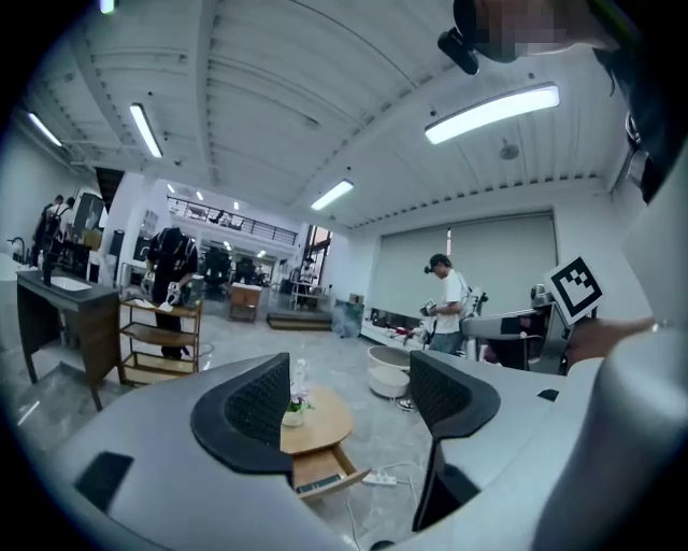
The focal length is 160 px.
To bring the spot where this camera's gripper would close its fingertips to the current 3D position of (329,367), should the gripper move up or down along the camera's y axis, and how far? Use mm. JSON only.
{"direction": "down", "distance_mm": 1170}

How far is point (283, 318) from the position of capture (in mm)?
3385

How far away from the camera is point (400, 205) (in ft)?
9.648

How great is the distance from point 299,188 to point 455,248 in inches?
121.32

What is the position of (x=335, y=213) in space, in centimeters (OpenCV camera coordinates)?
(-29.1, -147.1, 375.8)

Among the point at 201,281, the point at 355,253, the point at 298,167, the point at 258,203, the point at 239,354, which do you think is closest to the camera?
the point at 239,354

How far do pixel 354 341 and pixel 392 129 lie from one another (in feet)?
11.513

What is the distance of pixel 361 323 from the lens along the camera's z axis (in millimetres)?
3622

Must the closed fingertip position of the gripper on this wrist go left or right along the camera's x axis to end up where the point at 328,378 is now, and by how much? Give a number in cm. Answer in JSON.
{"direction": "left", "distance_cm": 23.8}

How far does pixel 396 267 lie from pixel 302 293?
2543mm

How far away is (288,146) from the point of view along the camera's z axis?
182.8 cm

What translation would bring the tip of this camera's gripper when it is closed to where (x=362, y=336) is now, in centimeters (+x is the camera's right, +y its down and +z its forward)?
(33.1, 136.5, 349.3)

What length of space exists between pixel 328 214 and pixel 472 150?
3168 millimetres

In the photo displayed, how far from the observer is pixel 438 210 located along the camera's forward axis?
2566mm

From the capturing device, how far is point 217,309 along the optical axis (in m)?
2.856

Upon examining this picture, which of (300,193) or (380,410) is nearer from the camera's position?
(380,410)

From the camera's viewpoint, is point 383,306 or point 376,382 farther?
point 383,306

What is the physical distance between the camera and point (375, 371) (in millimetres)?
1675

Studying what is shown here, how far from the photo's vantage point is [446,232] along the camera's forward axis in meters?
2.699

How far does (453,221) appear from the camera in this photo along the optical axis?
2.459 m

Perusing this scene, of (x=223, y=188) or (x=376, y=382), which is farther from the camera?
(x=223, y=188)

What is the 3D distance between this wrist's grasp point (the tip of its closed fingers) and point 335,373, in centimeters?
210.2

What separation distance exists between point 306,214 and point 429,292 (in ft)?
10.716

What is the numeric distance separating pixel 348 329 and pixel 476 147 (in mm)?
3728

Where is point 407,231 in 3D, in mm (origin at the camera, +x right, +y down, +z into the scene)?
(1311, -941, 3384)

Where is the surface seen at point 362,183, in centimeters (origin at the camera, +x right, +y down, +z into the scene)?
(24.4, -152.0, 249.2)

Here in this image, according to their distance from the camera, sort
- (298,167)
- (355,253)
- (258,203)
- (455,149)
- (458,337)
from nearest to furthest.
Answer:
(458,337)
(455,149)
(298,167)
(258,203)
(355,253)
